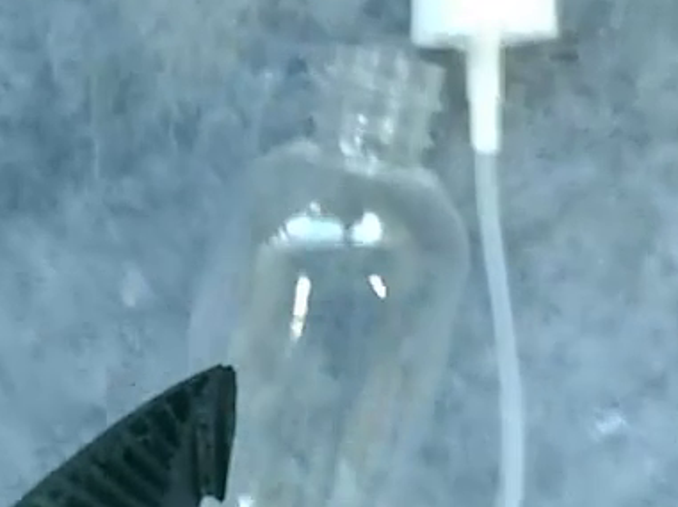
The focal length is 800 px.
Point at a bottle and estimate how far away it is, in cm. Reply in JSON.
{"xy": [335, 280], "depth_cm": 15.6}
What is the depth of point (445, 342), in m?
0.15
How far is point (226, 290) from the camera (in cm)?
16.2
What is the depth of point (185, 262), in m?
0.16
